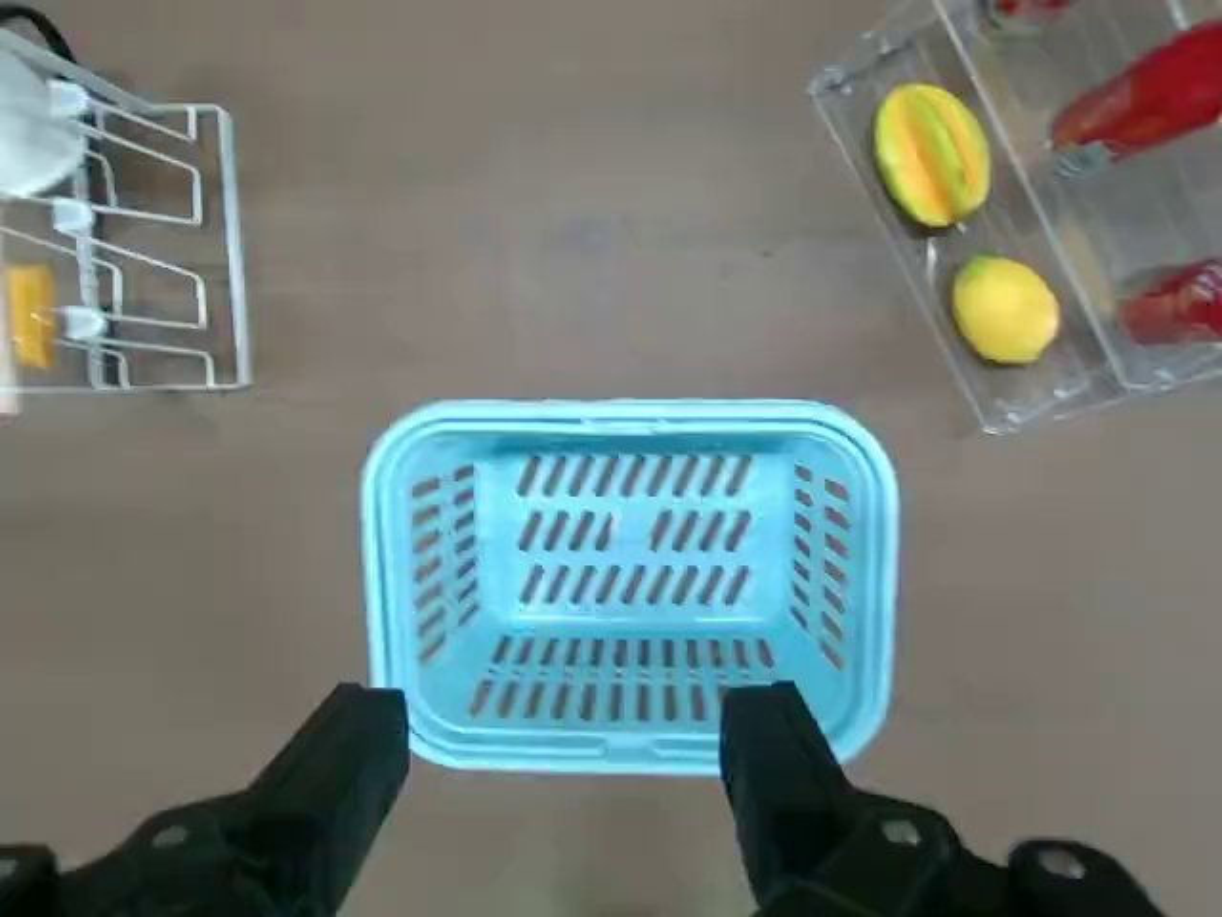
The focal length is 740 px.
What would you say the width of the blue basket is? 0.324 m.
The blue basket is how far from the camera? 0.482 m.
Using depth, how far is the blue basket at pixel column 411, row 572 from the small yellow fruit at pixel column 1003, row 310? 0.457 m.
